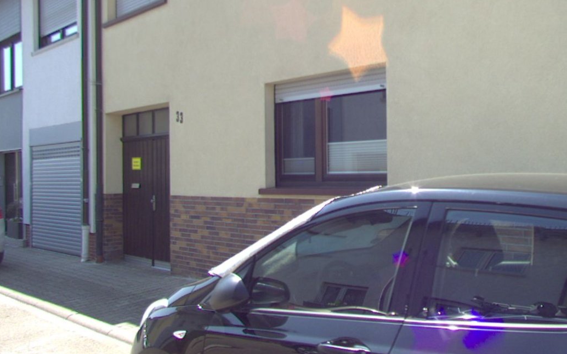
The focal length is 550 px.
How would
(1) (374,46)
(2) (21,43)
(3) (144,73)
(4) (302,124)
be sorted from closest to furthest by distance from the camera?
1. (1) (374,46)
2. (4) (302,124)
3. (3) (144,73)
4. (2) (21,43)

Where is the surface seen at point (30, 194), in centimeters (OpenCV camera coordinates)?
(-538, 35, 1268)

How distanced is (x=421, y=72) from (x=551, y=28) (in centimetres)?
126

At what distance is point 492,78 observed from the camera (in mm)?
4531

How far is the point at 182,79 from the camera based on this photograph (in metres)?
8.19

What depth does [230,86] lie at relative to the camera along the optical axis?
23.9 feet

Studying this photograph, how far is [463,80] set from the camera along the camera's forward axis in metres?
4.73

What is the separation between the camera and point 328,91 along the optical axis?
620 cm

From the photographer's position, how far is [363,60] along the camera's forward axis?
5.61 meters

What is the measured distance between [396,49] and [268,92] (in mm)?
2022

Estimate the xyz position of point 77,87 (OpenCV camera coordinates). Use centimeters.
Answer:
(-378, -163, 1080)

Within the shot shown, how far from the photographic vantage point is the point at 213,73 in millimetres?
7607

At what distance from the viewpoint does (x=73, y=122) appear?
10.9 m

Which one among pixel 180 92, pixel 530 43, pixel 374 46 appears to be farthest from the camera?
pixel 180 92

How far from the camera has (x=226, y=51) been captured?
24.2 ft

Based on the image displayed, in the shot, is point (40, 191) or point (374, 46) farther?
point (40, 191)

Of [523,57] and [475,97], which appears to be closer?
[523,57]

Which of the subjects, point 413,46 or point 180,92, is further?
point 180,92

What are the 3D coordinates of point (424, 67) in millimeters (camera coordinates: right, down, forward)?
(1342, -1007, 5036)

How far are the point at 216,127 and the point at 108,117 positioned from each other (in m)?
3.42

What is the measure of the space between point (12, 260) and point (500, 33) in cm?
1033

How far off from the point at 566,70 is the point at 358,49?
87.3 inches

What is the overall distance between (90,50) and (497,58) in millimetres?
7996
